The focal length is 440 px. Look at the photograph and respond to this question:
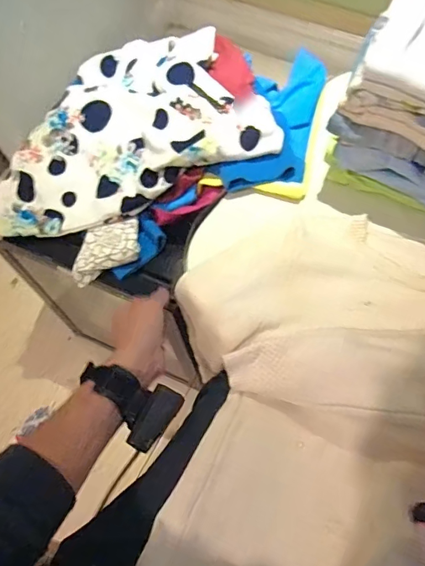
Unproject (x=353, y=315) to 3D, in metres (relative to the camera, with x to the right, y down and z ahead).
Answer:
(0.168, 0.040, 0.514)

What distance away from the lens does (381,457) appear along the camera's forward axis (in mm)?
516

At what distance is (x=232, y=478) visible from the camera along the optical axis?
48.2 cm

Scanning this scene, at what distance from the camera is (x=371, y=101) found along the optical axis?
504 mm

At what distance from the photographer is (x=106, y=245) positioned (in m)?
0.702

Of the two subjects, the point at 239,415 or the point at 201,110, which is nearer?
the point at 239,415

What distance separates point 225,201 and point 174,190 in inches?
3.96

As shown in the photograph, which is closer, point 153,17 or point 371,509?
point 371,509

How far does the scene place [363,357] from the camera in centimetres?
48.9

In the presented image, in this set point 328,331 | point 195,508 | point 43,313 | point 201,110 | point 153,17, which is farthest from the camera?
point 153,17

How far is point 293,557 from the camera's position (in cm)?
45.3

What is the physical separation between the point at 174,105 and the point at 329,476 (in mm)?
584

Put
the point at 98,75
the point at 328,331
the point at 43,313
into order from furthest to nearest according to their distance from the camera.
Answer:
the point at 43,313 > the point at 98,75 > the point at 328,331

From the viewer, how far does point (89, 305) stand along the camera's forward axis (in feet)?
4.040

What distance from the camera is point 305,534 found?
1.537 feet

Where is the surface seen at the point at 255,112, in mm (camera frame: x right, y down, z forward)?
(64, -244, 668)

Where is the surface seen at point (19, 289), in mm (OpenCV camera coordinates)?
(-551, 25, 1310)

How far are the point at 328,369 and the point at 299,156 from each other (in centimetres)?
31.6

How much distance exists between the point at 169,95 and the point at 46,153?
232 mm

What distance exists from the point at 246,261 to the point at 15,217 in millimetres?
448

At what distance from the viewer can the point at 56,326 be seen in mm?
1202

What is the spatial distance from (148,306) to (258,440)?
206mm

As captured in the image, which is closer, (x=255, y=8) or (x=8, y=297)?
(x=8, y=297)
